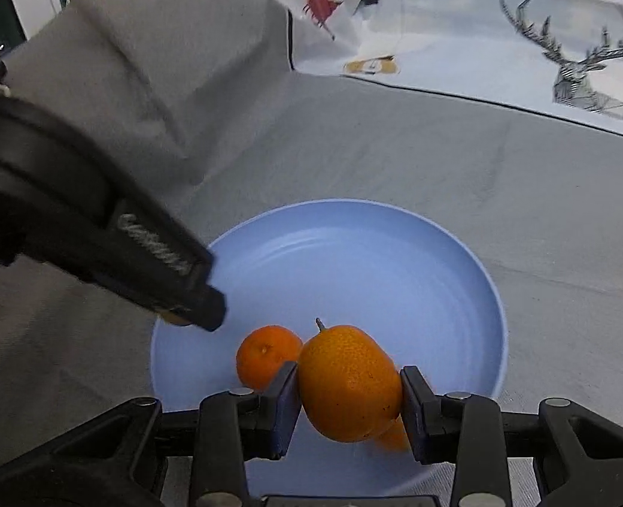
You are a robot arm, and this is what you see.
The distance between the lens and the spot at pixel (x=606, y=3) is 37.3 cm.
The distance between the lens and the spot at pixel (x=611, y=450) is 6.5 cm.
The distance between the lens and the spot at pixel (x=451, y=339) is 23.3 cm.
